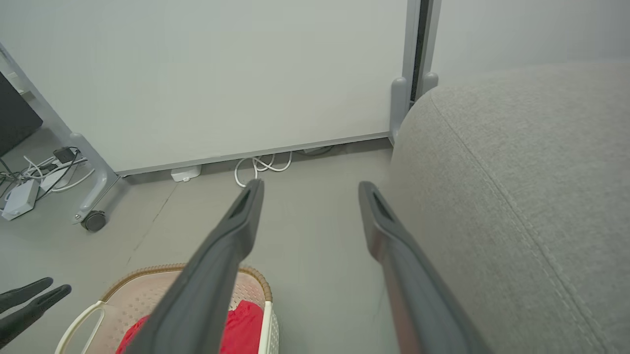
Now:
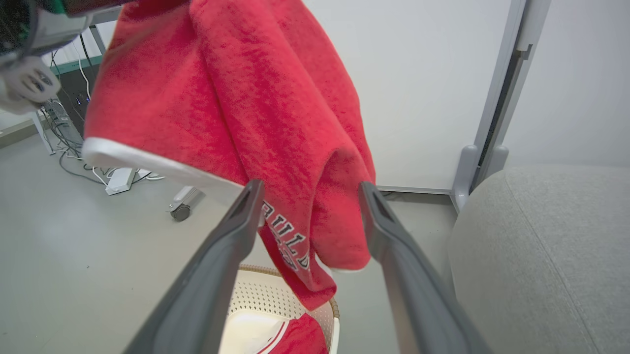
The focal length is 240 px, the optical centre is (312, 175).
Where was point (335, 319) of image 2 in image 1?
[267, 303]
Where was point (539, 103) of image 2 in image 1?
[461, 17]
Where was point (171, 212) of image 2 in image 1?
[81, 223]
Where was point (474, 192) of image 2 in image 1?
[403, 123]
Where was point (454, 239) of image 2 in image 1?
[392, 181]
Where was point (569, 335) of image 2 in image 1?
[525, 269]
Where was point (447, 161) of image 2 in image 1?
[379, 101]
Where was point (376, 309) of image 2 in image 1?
[327, 273]
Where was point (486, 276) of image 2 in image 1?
[423, 213]
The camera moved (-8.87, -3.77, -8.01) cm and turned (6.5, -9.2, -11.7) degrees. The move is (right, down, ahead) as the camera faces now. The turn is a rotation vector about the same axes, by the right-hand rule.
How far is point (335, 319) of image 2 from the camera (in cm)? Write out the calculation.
Match in image 1: (267, 303)
Lens distortion: small
With the camera's turn undone = (267, 303) rotated by (-6.5, 9.2, 11.7) degrees = (275, 327)
Parallax in x = 275 - 335 = -60 px
Pixels from centre = 275 - 312 = -37 px
Depth = (focal length * move right - pixels from centre * move ahead) / parallax = (240 * (-8.87) - (-37) * (-8.01)) / (-60) = (-2128.8 - 296.37) / (-60) = -2425.17 / (-60) = 40.4 cm
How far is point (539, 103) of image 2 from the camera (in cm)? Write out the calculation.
Match in image 1: (461, 17)
Lens distortion: too large to triangulate
Depth by eye ≈ 57.4 cm
